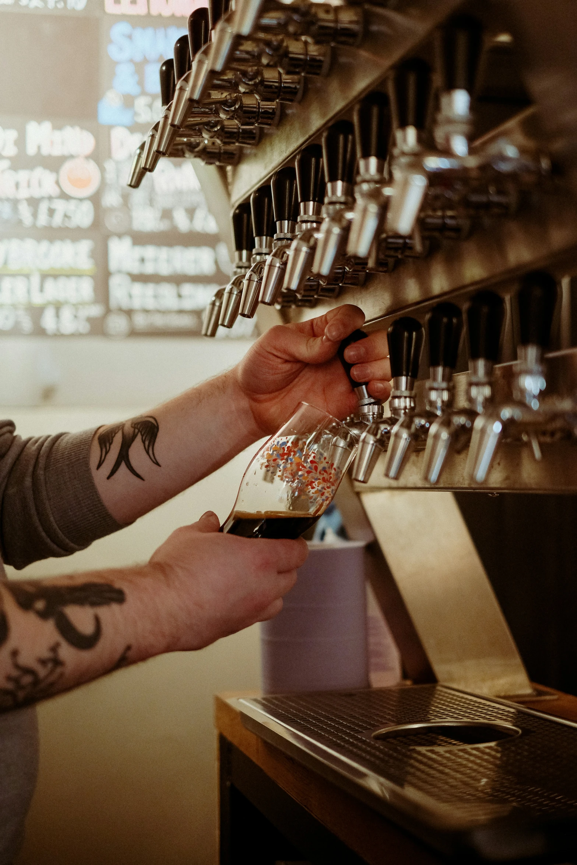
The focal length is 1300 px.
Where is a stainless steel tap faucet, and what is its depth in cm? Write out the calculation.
Position in the image: (524, 381)
Edges: (481, 482), (550, 274)
Size in pixels = sqrt((550 - 481)**2 + (482 - 274)**2) = 219 px
Real size ~ 16.5 cm
Distance from the camera = focal length * real size / size in pixels = 1300 * 16.5 / 219 = 97.9 cm
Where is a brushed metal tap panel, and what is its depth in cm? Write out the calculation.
Position in the image: (446, 590)
Edges: (376, 469), (501, 695)
Size in pixels = sqrt((501 - 376)**2 + (695 - 469)**2) = 258 px
Real size ~ 31.1 cm
Distance from the camera = focal length * real size / size in pixels = 1300 * 31.1 / 258 = 156.7 cm
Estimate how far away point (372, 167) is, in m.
1.020
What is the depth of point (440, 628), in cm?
156.5
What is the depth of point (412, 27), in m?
1.004
